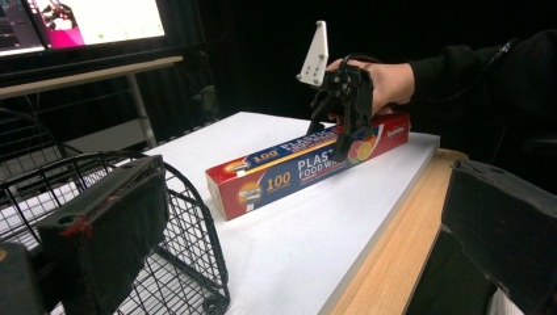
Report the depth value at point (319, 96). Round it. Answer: approximately 46 cm
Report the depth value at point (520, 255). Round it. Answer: approximately 6 cm
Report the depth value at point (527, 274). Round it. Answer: approximately 6 cm
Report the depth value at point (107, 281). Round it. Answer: approximately 6 cm
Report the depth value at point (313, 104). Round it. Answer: approximately 47 cm
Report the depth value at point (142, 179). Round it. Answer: approximately 8 cm
